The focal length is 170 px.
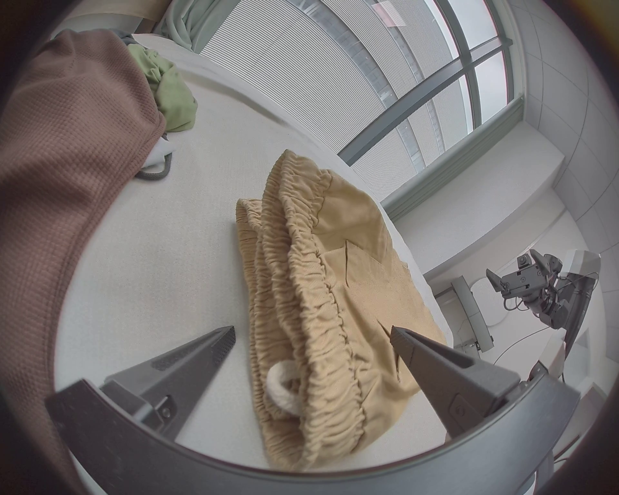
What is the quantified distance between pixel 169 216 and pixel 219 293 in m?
0.054

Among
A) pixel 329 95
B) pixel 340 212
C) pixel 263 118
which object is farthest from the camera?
pixel 329 95

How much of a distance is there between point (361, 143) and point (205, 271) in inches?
59.50

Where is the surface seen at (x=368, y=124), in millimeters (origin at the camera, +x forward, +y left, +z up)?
(1162, -502, 1033)

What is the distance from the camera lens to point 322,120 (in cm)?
105.8

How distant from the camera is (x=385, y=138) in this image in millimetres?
1182

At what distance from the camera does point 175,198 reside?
8.6 cm

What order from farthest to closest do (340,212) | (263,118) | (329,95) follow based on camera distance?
(329,95), (263,118), (340,212)

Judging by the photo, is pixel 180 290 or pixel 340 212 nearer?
pixel 180 290

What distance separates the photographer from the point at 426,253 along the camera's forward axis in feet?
5.672

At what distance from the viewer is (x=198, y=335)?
61 mm

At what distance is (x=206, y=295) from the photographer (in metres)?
0.074

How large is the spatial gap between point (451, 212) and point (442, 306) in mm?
1328

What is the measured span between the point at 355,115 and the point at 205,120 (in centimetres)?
137.0

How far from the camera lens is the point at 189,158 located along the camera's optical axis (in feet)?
0.360

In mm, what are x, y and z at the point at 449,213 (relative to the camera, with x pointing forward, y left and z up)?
(1573, -1649, 402)

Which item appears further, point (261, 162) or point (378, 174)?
point (378, 174)

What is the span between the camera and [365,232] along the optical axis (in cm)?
14.9

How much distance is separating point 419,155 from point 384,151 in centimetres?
44.7

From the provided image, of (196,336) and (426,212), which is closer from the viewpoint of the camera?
(196,336)

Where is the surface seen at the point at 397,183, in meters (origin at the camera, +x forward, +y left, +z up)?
(1.629, -0.975, 0.704)

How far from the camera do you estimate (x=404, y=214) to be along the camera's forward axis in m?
1.908

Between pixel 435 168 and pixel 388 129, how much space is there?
0.755 metres
